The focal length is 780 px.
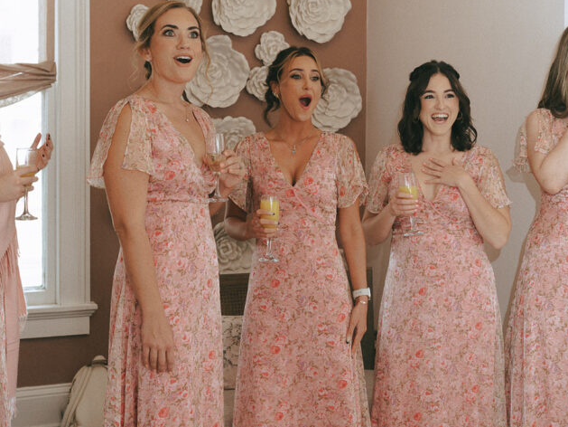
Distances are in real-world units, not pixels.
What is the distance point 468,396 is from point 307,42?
2579 millimetres

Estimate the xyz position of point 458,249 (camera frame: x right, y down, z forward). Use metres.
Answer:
(0.64, 0.13, 2.87)

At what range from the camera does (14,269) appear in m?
2.54

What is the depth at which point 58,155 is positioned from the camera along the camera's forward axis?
406cm

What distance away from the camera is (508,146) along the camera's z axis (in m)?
3.80

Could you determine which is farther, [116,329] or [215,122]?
[215,122]

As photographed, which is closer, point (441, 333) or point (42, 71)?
point (441, 333)

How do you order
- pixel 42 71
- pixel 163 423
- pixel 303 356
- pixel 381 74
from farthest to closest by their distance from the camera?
pixel 381 74 > pixel 42 71 > pixel 303 356 > pixel 163 423

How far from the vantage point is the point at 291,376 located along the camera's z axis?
2794mm

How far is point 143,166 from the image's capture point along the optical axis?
86.5 inches

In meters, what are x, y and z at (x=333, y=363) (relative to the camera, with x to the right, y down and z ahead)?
(0.18, 0.53, 2.76)

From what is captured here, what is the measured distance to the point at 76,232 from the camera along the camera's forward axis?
13.4ft

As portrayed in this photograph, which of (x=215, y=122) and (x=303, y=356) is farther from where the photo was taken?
(x=215, y=122)

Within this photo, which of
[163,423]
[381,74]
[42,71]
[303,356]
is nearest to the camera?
[163,423]

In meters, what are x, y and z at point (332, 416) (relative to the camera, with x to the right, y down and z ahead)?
(0.17, 0.71, 2.76)

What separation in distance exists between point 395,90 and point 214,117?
111 cm

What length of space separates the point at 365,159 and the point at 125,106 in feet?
9.48

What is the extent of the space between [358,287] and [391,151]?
577 mm

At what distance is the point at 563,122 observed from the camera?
2907mm

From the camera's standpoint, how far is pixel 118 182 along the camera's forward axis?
2.20 m

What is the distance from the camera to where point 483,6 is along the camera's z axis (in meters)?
3.96

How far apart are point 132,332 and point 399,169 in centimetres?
126

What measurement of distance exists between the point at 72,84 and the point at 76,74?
0.06 metres
